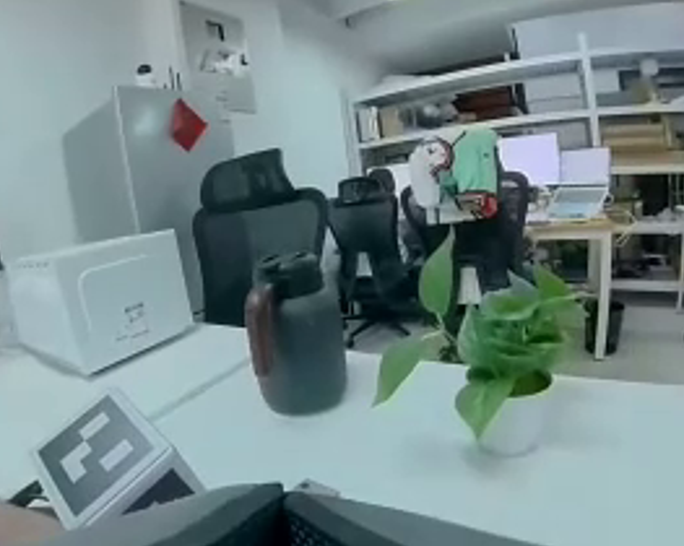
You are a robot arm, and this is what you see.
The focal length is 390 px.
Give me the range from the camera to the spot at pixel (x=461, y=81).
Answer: ~316.9 centimetres
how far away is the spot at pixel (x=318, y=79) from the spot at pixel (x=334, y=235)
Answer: ~148.0 centimetres
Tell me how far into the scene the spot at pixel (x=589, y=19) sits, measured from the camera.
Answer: ~336.5 centimetres
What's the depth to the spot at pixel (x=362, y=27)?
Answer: ~378.1 centimetres
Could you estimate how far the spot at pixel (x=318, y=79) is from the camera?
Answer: ~311.9 centimetres
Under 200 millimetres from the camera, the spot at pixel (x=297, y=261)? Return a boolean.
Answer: False
